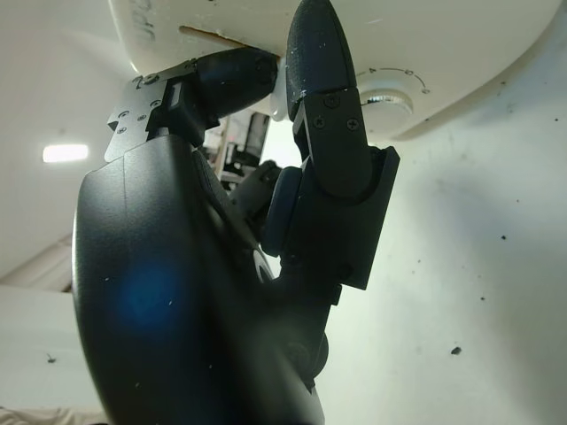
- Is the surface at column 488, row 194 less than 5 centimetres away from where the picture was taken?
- No.
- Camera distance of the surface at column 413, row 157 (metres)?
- 0.159 metres.
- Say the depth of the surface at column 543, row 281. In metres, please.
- 0.094 metres.
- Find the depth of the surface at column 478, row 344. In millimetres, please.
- 112 millimetres.
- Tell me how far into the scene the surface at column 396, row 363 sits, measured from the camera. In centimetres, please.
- 15.1 centimetres.
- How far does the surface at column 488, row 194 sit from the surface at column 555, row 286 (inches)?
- 1.7 inches.
